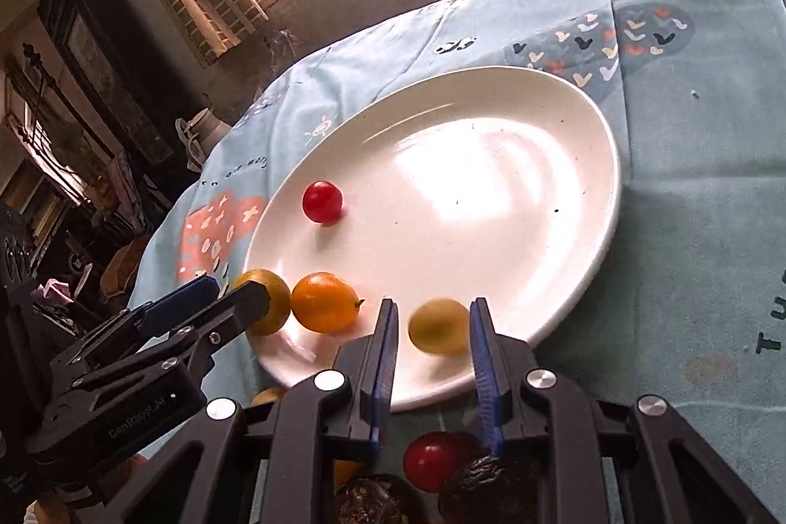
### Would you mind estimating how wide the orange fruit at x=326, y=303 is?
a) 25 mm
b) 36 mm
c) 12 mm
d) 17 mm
b

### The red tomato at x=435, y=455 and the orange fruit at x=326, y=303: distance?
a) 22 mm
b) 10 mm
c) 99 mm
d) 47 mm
c

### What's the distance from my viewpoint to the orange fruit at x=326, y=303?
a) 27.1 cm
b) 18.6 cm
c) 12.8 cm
b

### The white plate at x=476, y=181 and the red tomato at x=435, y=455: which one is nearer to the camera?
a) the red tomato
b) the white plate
a

